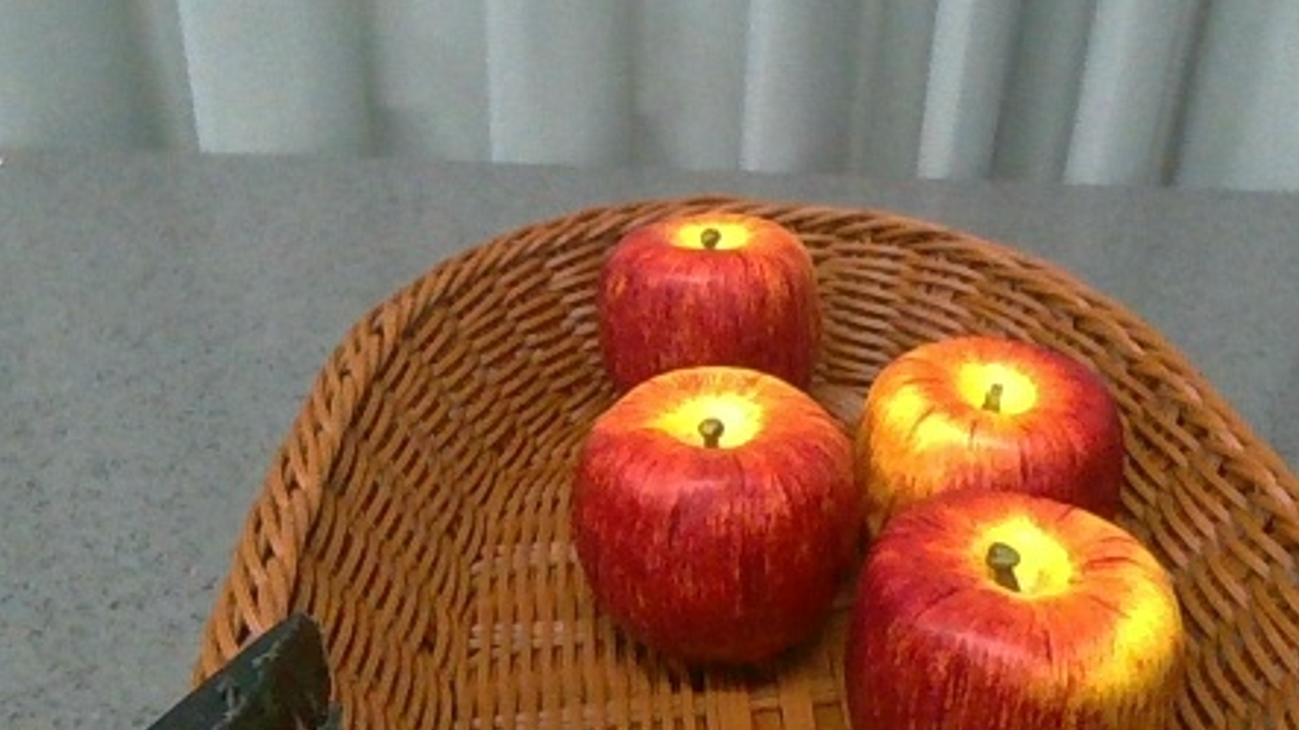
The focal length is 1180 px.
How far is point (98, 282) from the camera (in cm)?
51.1
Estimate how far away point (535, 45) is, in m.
0.626
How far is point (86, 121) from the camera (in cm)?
67.5
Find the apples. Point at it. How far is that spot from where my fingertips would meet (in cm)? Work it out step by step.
Where the fingertips would meet: at (794, 628), depth ≈ 10.2 cm
Apples: at (1018, 661), depth ≈ 21.7 cm
Ahead = object depth − fingertip depth = 21.7 − 10.2 = 11.5 cm
Right of the fingertips ≈ 5.2 cm
Down from the fingertips ≈ 3.0 cm
Total distance = √(ahead² + right² + down²) = √(11.5² + 5.2² + 3.0²) = 13.0 cm
